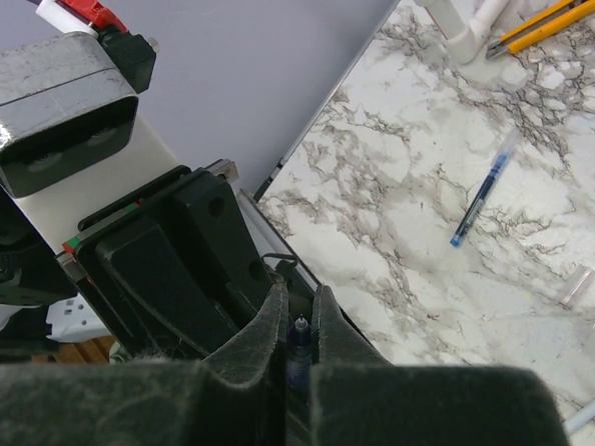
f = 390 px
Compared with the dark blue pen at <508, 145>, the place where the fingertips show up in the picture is lower.
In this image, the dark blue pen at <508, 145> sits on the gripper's right.
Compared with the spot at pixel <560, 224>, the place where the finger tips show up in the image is lower.
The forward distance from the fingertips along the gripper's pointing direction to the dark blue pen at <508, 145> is 27.6 centimeters.
